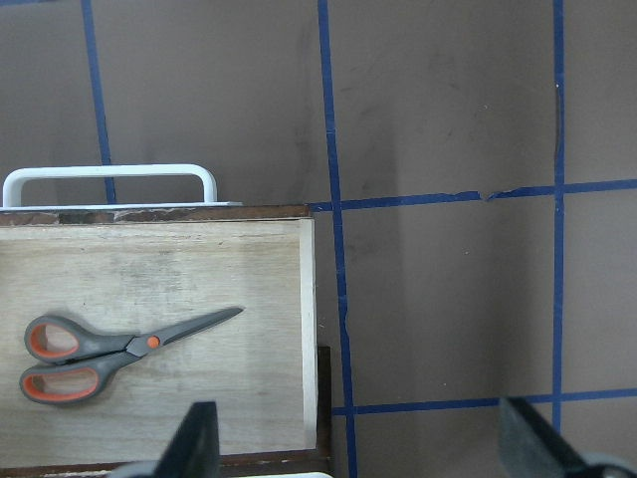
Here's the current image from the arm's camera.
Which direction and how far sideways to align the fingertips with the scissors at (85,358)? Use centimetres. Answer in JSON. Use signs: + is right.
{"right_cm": -21.5}

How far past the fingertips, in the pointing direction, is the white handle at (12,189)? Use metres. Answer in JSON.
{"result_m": 0.210}

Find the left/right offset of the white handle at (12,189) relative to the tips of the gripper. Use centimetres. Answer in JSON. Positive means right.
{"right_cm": -25.6}

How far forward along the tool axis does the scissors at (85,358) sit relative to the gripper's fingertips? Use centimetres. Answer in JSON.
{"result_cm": 23.0}

